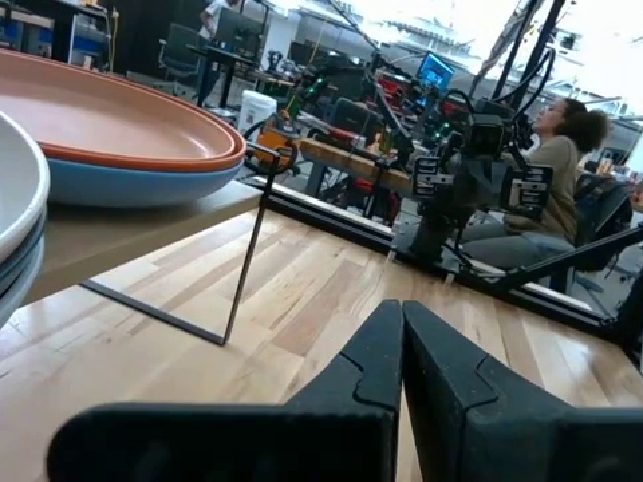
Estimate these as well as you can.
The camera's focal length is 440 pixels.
Question: Estimate depth: the surface at [358, 123].
Answer: That's 223 cm.

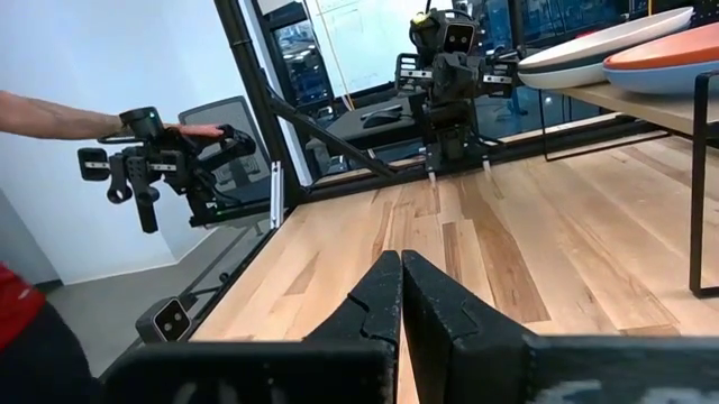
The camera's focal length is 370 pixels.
Question: Estimate depth: the surface at [353, 30].
Answer: That's 319 cm.

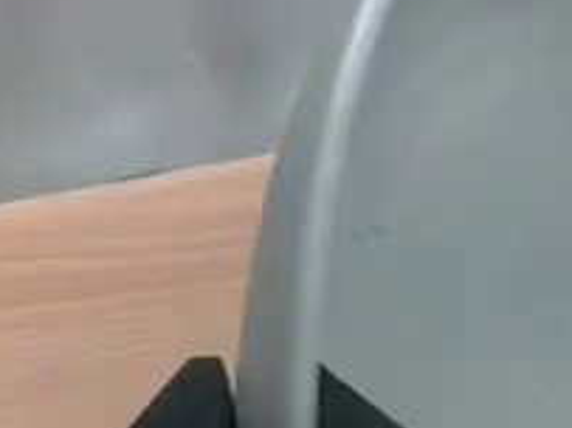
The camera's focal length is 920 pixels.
Question: Estimate depth: the surface at [539, 52].
Answer: That's 16 cm.

